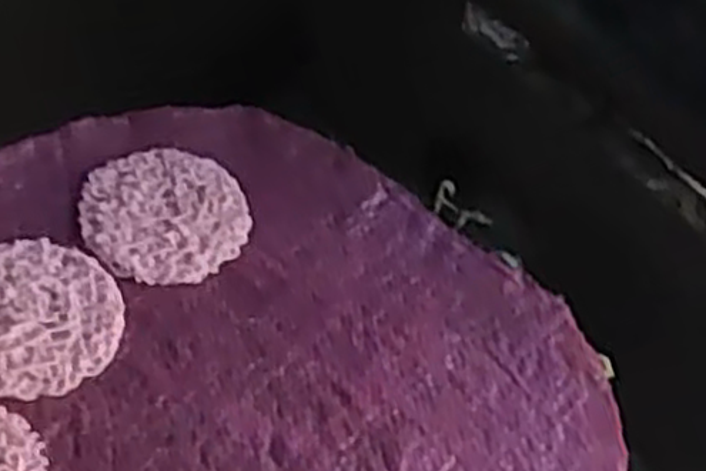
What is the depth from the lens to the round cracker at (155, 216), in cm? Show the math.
Opposite edges: (77, 221), (254, 222)
Physical span parallel to the image plane: about 8.6 cm
Apparent span = sqrt((254 - 77)^2 + (222 - 221)^2) = 177 px
Focal length: about 1060 px
Distance = focal length * physical span / apparent span = 1060 * 8.6 / 177 = 51.5 cm
